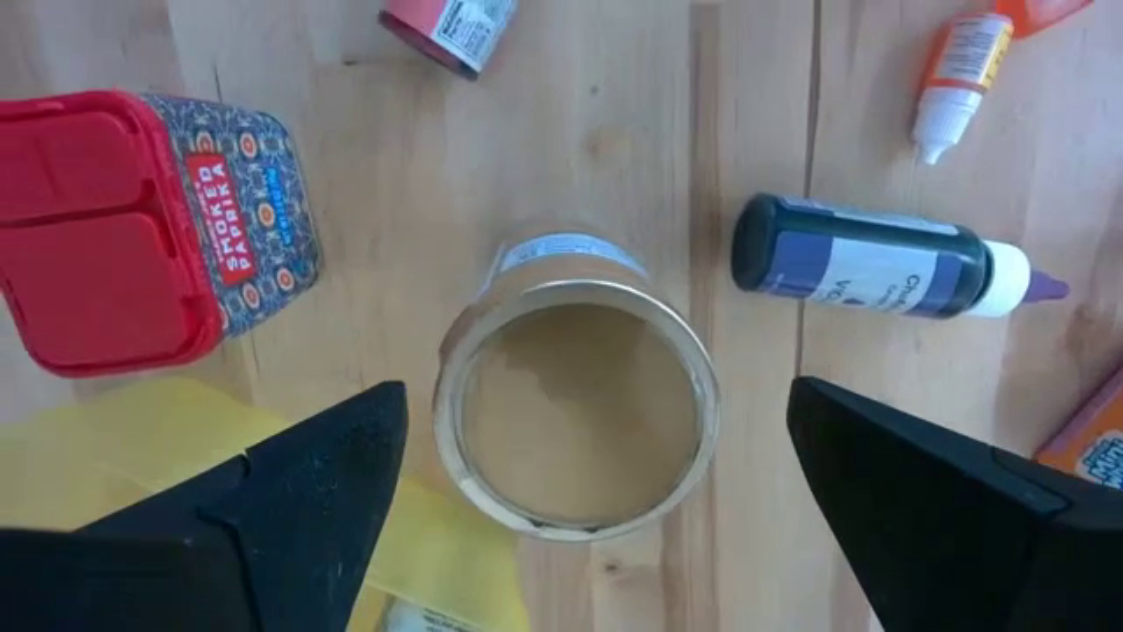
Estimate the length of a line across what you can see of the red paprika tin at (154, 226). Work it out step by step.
Physical size ≈ 6.4 cm
Edges: (139, 95), (170, 363)
Size in pixels = sqrt((170 - 139)^2 + (363 - 95)^2) = 270 px
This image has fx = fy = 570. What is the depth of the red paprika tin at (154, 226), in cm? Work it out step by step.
Depth = focal length * physical size / size in pixels = 570 * 6.4 / 270 = 13.5 cm
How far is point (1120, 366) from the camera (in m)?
0.235
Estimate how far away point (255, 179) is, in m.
0.179
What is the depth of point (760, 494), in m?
0.247
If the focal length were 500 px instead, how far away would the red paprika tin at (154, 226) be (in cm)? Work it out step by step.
Depth = focal length * physical size / size in pixels = 500 * 6.4 / 270 = 11.9 cm
